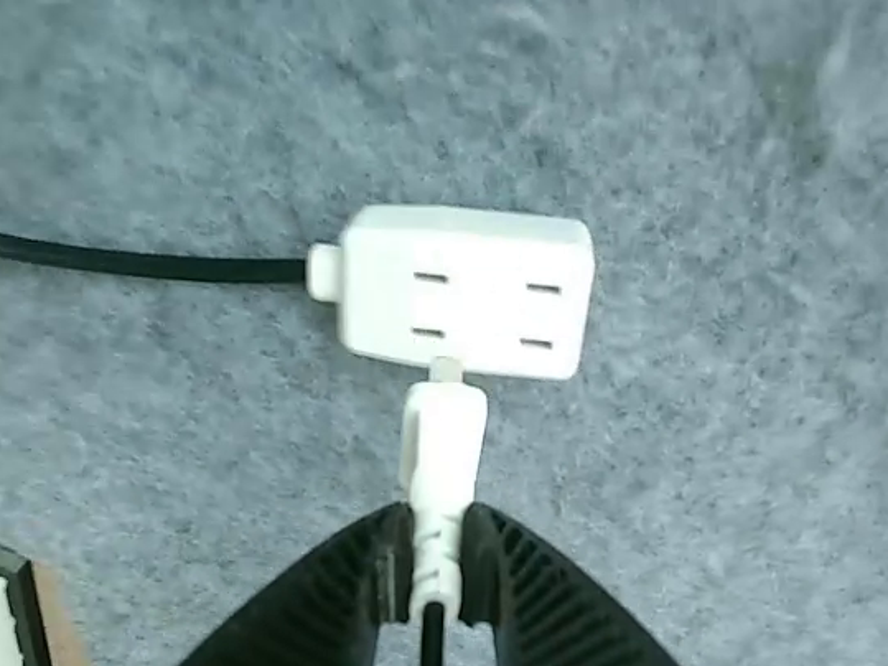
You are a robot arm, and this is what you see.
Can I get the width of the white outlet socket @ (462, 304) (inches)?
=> roughly 1.3 inches
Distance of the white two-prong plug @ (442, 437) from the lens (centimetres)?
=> It's 13.3 centimetres away.
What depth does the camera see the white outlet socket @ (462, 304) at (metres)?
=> Estimated at 0.162 metres.
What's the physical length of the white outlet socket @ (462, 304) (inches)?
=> That's around 2.4 inches.
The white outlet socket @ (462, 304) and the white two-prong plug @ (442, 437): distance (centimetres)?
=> Around 4.0 centimetres, point to point.
